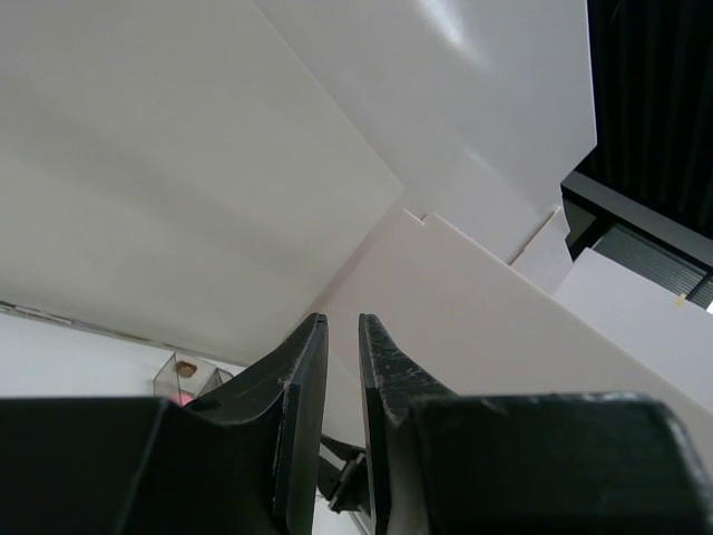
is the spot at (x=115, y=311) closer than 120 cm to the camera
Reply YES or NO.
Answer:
YES.
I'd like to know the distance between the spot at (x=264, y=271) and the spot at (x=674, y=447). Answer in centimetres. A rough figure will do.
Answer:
My estimate is 90 cm.
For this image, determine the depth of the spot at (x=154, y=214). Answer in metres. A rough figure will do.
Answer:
It's about 0.69 m away.
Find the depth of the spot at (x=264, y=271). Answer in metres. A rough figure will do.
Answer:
Roughly 0.90 m from the viewpoint.
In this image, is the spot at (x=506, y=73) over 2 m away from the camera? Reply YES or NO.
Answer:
NO.
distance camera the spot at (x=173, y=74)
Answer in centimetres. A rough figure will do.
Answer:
58 cm.
